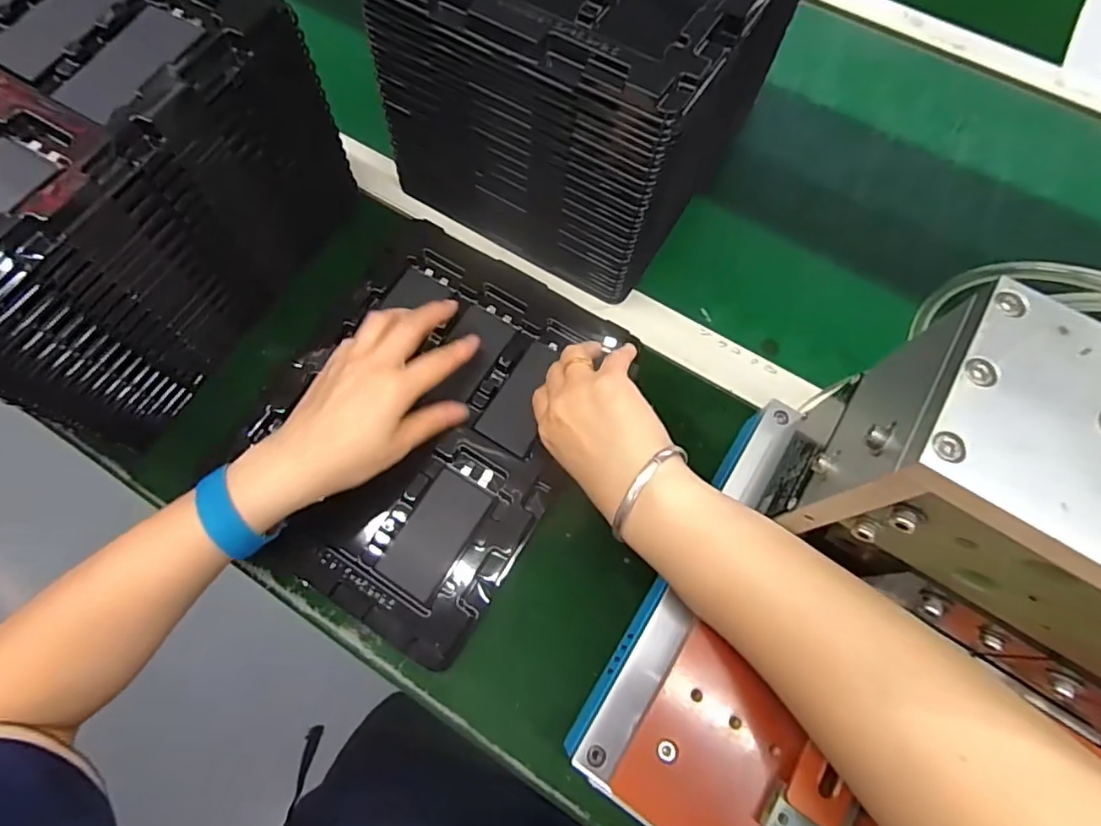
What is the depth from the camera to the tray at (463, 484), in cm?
42.9
